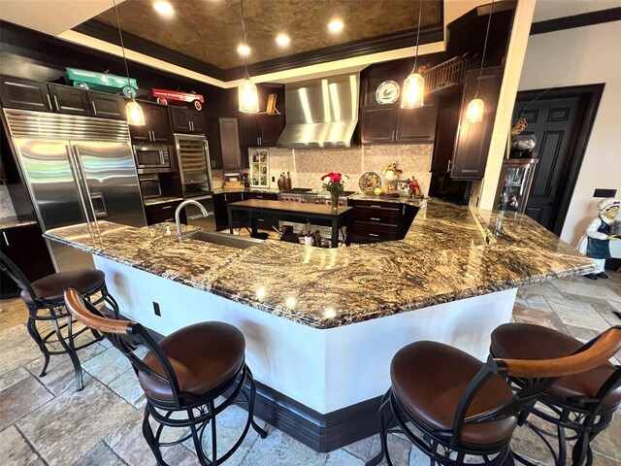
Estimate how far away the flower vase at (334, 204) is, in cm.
336.0
